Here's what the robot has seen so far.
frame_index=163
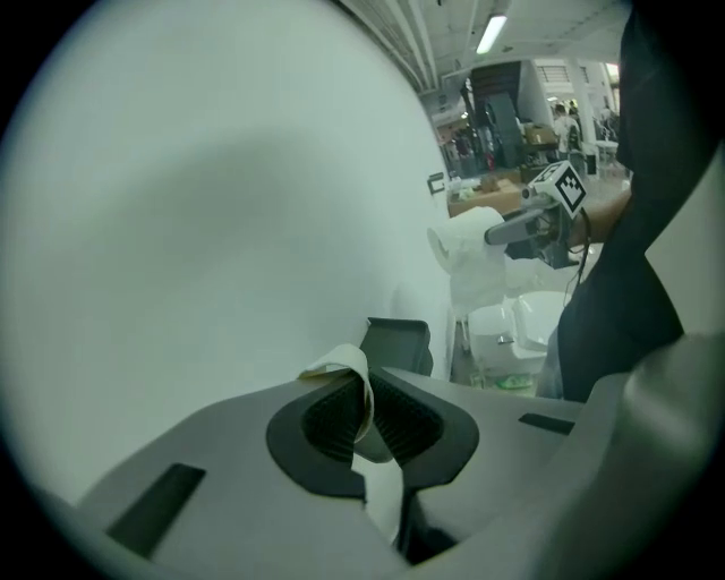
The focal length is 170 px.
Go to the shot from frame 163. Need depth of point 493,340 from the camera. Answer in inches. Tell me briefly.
It's 24 inches away.
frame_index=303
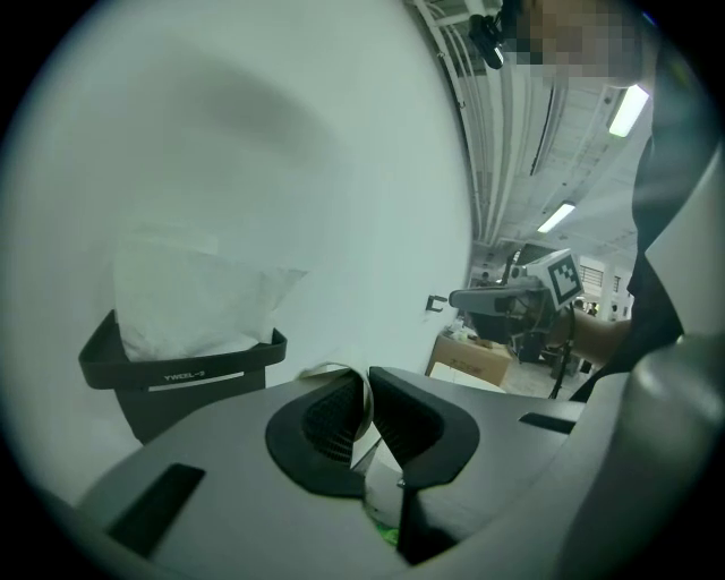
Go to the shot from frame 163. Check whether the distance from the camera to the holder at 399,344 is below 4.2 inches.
No.
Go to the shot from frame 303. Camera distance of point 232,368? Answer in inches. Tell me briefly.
Around 5 inches.
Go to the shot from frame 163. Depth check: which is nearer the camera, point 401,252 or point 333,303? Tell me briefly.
It looks like point 333,303 is nearer.
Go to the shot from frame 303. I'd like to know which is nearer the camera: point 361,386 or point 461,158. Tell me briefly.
That's point 361,386.
